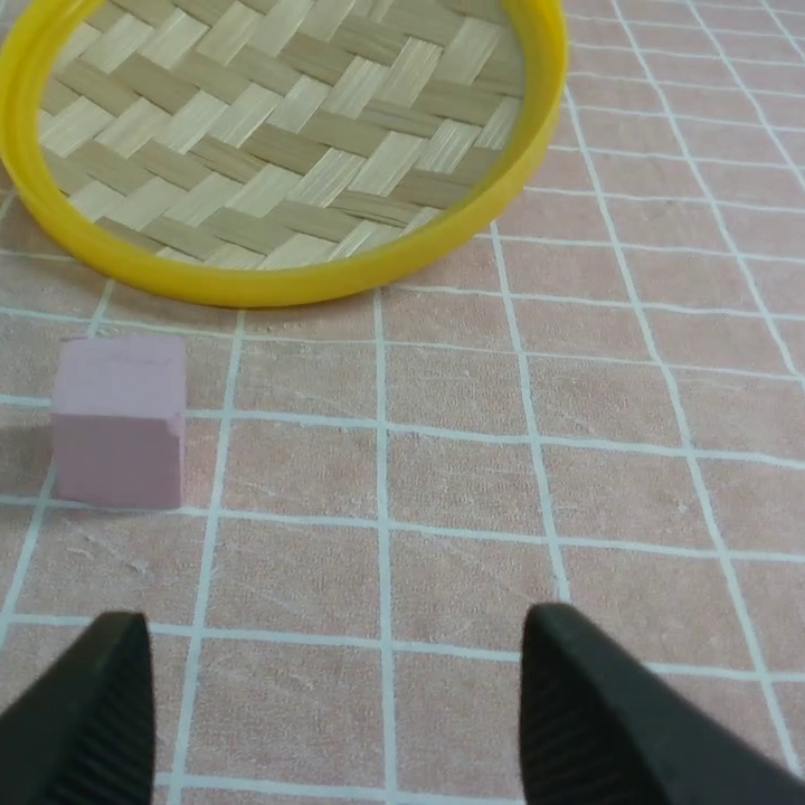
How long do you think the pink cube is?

4.8 centimetres.

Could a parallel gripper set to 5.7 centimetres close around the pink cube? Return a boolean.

True

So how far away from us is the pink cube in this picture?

27.4 centimetres.

